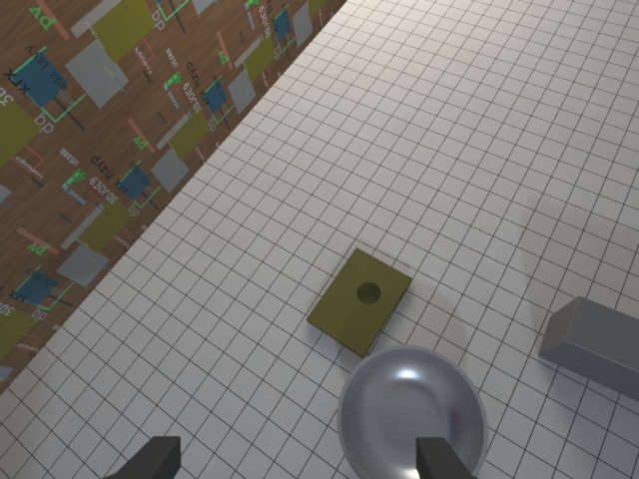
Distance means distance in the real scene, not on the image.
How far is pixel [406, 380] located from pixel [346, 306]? 7.7 centimetres
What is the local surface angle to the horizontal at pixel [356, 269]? 0 degrees
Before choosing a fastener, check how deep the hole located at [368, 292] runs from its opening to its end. 0.7 centimetres
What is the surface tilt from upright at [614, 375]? 0 degrees
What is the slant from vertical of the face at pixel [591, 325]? 90 degrees
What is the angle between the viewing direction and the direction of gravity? 27 degrees
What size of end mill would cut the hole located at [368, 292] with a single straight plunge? 2.1 centimetres
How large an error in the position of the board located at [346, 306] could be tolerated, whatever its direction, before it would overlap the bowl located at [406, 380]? 1.5 centimetres
